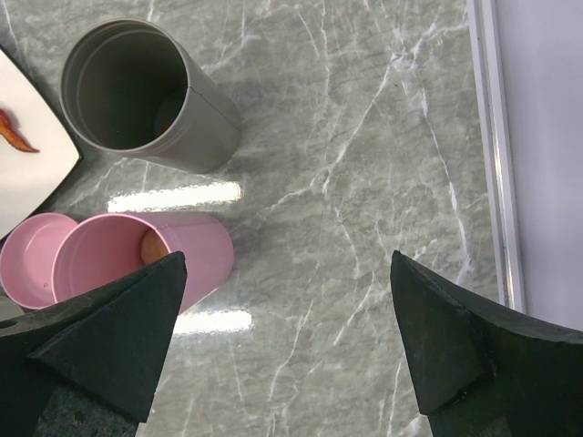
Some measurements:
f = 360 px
> Is the spot at pixel (492, 116) at less than 24 cm from the camera? True or false?
False.
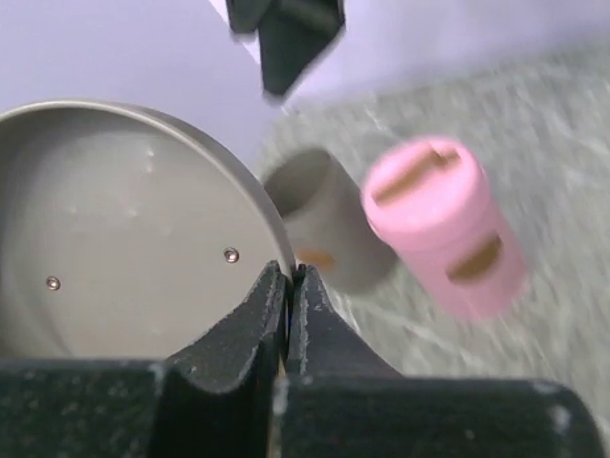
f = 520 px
> Is the spot at pixel (201, 188) at less than 30 cm from the camera? True or false?
True.
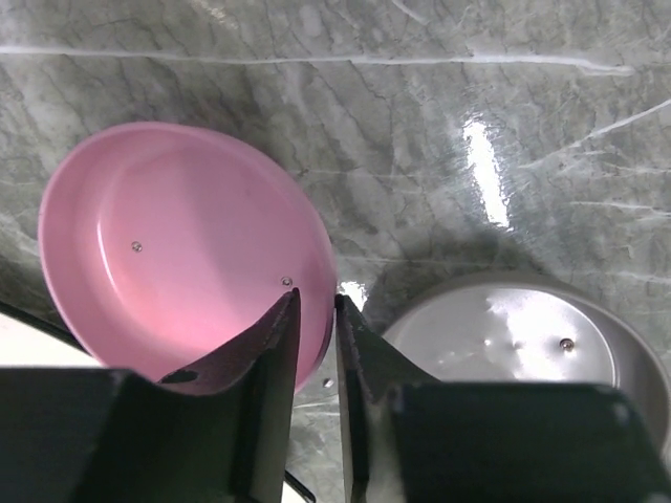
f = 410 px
> Is the spot at pixel (504, 163) at less than 10 cm from the camera? True or false?
False.
